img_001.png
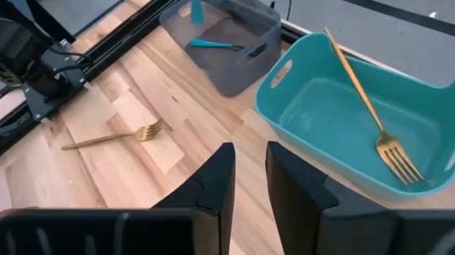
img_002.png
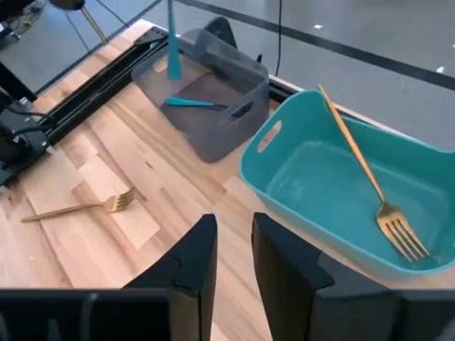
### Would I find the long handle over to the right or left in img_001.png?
right

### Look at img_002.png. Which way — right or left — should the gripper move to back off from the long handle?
left

